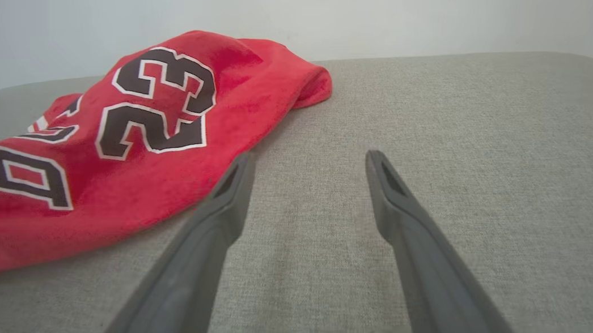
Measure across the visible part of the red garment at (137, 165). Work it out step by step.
Physical size ≈ 10.1 cm
Edges: (89, 88), (169, 216)
Size in pixels = √((169 − 89)² + (216 − 88)²) = 151 px
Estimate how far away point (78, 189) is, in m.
0.163
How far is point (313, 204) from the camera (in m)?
0.182
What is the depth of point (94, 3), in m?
0.530
